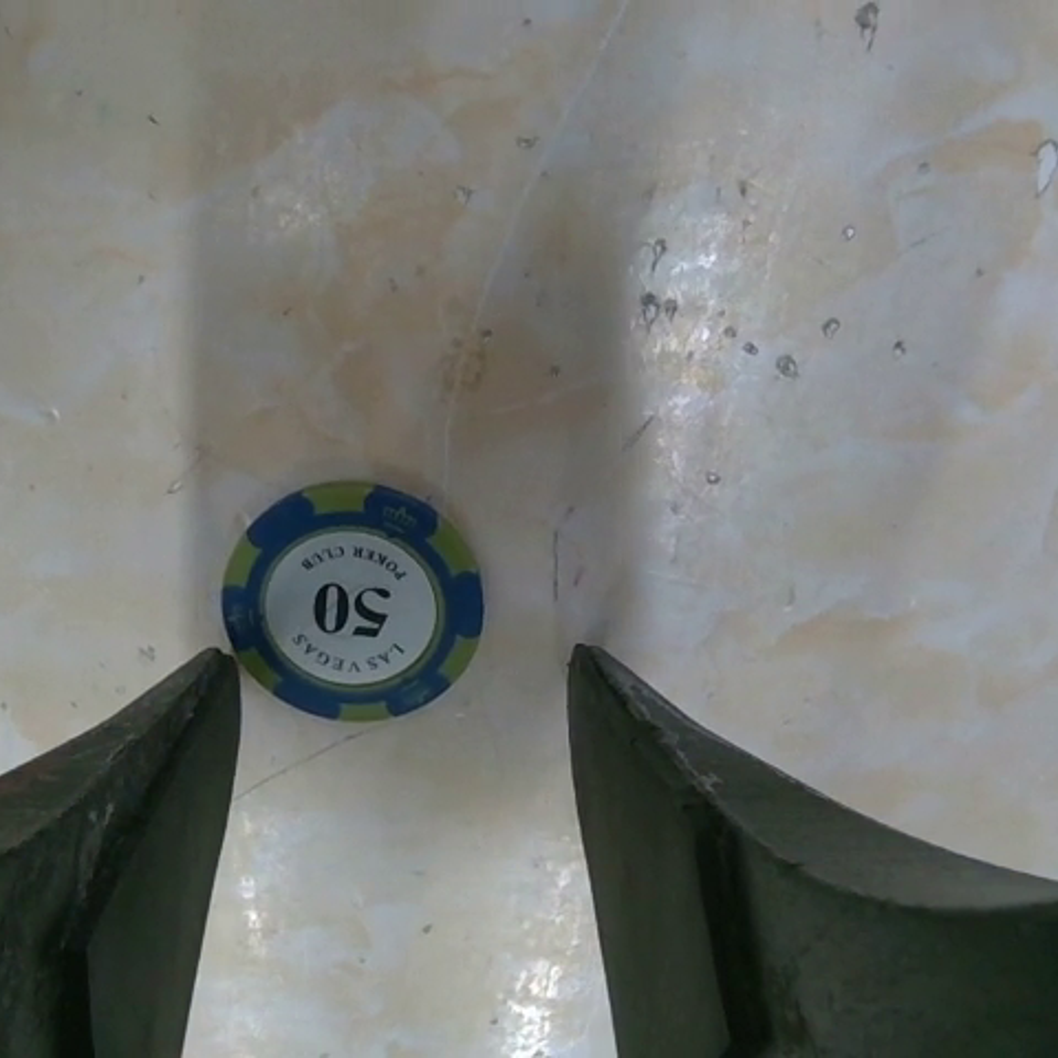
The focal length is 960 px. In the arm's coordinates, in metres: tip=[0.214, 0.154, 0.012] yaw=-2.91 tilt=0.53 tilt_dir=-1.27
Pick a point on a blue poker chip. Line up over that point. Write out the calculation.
Blue poker chip: pixel (353, 605)
Where the gripper would land: (403, 660)
Gap right in the picture: about -0.008 m
Gap up in the picture: about 0.010 m
Picture right, in the arm's axes = (cos(yaw), sin(yaw)) = (cos(-2.91), sin(-2.91)) = (-0.973, -0.230)
Picture up, in the arm's axes = (-sin(yaw), cos(yaw)) = (0.230, -0.973)
Move = gap right * picture right + gap up * picture up = -0.008 * (-0.973, -0.230) + 0.010 * (0.230, -0.973) = (0.010, -0.008) m
New position = tip + move = (0.214, 0.154) + (0.010, -0.008) = (0.224, 0.146) m
Length of the move = sqrt(0.010^2 + (-0.008)^2) = 0.013 m
Lined up already (within 0.02 m)? 0.013 < 0.02, so yes
